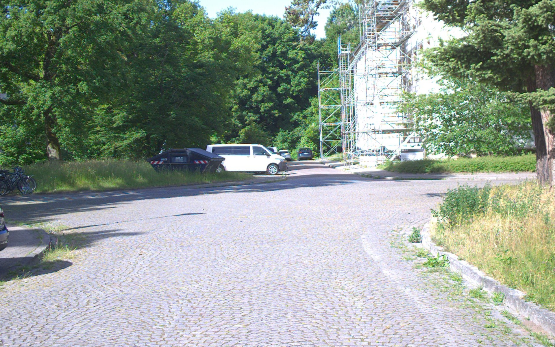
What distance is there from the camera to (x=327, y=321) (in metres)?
9.00

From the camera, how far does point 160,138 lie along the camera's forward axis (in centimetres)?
7956

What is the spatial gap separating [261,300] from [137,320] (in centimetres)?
151

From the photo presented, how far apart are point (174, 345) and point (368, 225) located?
39.5 ft

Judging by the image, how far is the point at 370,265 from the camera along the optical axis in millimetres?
13580

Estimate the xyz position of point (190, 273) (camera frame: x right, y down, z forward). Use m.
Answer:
(-1.14, 1.37, 13.27)

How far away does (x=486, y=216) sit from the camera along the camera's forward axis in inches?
628

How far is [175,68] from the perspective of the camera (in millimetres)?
76475

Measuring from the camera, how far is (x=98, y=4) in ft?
199

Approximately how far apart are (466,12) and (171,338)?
13.4m

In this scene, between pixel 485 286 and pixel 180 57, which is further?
pixel 180 57

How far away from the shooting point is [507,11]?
793 inches

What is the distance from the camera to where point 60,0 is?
196 feet

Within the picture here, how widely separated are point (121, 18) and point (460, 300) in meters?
53.9

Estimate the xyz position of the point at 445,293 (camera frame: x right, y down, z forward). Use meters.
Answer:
(1.87, 1.35, 10.92)

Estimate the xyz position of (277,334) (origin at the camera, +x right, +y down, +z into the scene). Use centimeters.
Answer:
(1, 140, 846)

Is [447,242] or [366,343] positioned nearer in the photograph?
[366,343]

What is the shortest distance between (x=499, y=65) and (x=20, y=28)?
44619mm

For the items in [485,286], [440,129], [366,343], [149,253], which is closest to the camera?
[366,343]

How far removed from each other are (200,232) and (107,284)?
671cm

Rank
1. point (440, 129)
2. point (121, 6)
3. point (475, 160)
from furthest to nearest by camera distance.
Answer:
point (121, 6)
point (440, 129)
point (475, 160)

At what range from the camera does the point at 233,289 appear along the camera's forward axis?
1114cm

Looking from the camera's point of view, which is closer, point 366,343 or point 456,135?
point 366,343
